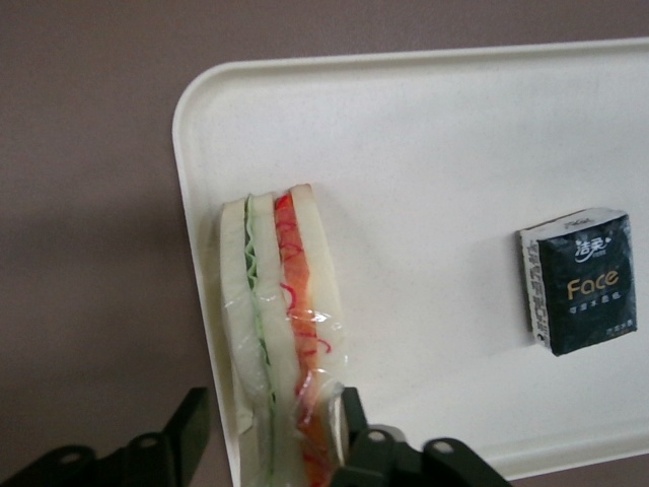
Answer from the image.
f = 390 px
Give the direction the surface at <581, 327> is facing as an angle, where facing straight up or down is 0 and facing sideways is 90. 3 degrees
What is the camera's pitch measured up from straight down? 14 degrees
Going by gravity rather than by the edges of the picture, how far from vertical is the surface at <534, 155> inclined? 89 degrees
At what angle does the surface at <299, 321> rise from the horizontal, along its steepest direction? 39 degrees
